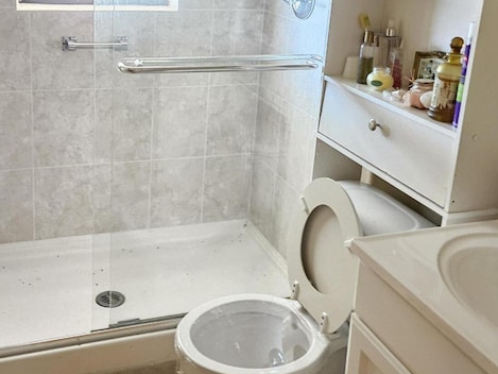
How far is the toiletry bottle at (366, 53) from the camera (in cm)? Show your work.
Edge pixels: (369, 29), (363, 84)
Real size ≈ 17.4 cm
Size in pixels = √((369 − 363)² + (84 − 29)²) = 55 px
Focal length ≈ 630 px
Distance = focal length × real size ÷ size in pixels = 630 × 17.4 ÷ 55 = 199.3 cm
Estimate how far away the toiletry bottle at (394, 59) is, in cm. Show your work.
Edge pixels: (392, 20), (397, 89)
Real size ≈ 21.4 cm
Size in pixels = √((397 − 392)² + (89 − 20)²) = 69 px
Distance = focal length × real size ÷ size in pixels = 630 × 21.4 ÷ 69 = 195.4 cm
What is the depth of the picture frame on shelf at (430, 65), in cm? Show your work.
Edge pixels: (414, 54), (446, 54)
Real size ≈ 9.0 cm
Size in pixels = 446 − 414 = 32 px
Distance = focal length × real size ÷ size in pixels = 630 × 9.0 ÷ 32 = 177.2 cm
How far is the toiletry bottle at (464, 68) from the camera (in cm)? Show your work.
Edge pixels: (471, 23), (453, 126)
Real size ≈ 25.2 cm
Size in pixels = √((471 − 453)² + (126 − 23)²) = 105 px
Distance = focal length × real size ÷ size in pixels = 630 × 25.2 ÷ 105 = 151.2 cm
